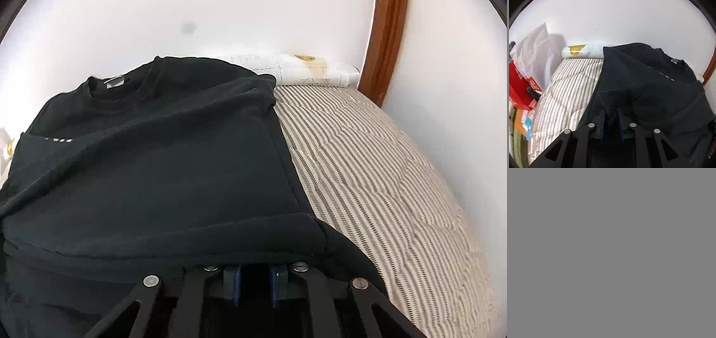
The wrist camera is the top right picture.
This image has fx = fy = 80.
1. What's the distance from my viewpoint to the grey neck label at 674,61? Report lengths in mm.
approximately 247 millimetres
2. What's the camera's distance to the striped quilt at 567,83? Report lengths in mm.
approximately 176 millimetres
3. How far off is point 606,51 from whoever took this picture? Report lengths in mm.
approximately 210 millimetres
